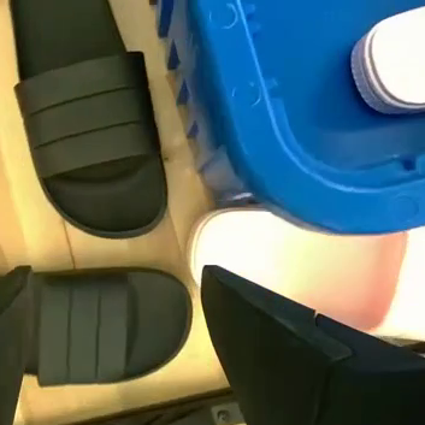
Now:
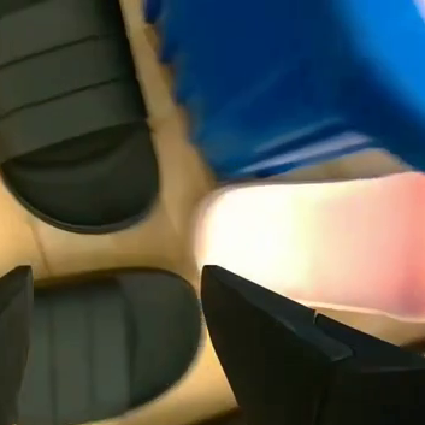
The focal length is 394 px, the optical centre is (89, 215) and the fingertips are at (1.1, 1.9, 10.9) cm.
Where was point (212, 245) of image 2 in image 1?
[205, 255]
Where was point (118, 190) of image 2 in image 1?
[133, 205]
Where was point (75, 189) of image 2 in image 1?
[99, 202]
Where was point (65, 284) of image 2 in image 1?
[84, 275]
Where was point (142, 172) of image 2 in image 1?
[154, 192]
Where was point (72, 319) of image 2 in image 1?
[88, 304]
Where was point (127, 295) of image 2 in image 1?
[132, 290]
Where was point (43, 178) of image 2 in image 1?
[76, 192]
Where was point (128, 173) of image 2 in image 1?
[142, 193]
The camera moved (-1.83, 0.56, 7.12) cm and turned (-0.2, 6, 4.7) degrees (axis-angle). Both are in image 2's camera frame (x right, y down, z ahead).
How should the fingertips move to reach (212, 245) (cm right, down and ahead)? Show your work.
Match in image 1: (205, 255)
Lens distortion: small
Corrected for the turn = (205, 255) rotated by (0.2, -6, -4.7) degrees = (164, 245)
Shift in x = 164 - 212 = -48 px
Pixels from centre = 164 - 89 = 75 px
Depth = (focal length × move right - pixels from centre × move ahead) / shift = (394 × (-1.83) - 75 × 7.12) / (-48) = (-721.02 - 534) / (-48) = -1255.02 / (-48) = 26.1 cm
Right of the camera = (x - centre x) × depth / focal length = (212 - 89) × 26.1 / 394 = 8.1 cm
Down from the camera = (y - centre y) × depth / focal length = (245 - 215) × 26.1 / 394 = 2.0 cm
From the fingertips = (right, down, depth) - fingertips = (8.1, 2.0, 26.1) - (1.1, 1.9, 10.9) = (7.0, 0.1, 15.2) cm
Is that point where the fingertips would close? no
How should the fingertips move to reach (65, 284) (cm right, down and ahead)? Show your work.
Match in image 1: (84, 275)
Lens distortion: small
Corrected for the turn = (84, 275) rotated by (0.2, -6, -4.7) degrees = (48, 276)
Shift in x = 48 - 65 = -17 px
Pixels from centre = 48 - 89 = -41 px
Depth = (focal length × move right - pixels from centre × move ahead) / shift = (394 × (-1.83) - (-41) × 7.12) / (-17) = (-721.02 - (-291.92)) / (-17) = -429.1 / (-17) = 25.2 cm
Right of the camera = (x - centre x) × depth / focal length = (65 - 89) × 25.2 / 394 = -1.5 cm
Down from the camera = (y - centre y) × depth / focal length = (284 - 215) × 25.2 / 394 = 4.4 cm
From the fingertips = (right, down, depth) - fingertips = (-1.5, 4.4, 25.2) - (1.1, 1.9, 10.9) = (-2.6, 2.5, 14.3) cm
Is that point where the fingertips would close? no
